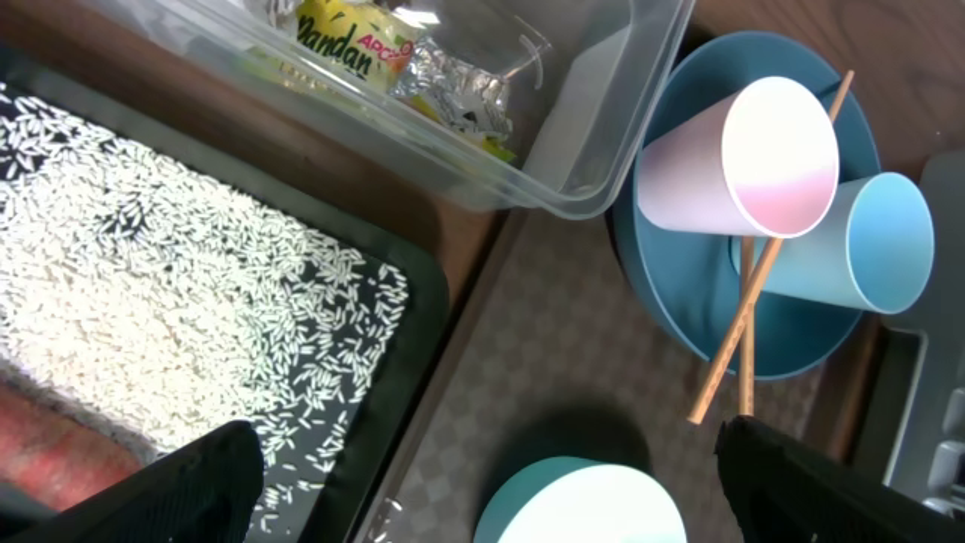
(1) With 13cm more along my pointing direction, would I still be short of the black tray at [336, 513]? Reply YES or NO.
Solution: NO
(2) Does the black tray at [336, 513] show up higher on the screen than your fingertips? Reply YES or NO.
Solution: NO
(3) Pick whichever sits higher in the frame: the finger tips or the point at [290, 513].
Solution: the finger tips
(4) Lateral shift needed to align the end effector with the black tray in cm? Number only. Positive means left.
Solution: 7.3
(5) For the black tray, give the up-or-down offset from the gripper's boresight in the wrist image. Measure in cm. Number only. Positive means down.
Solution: 14.0
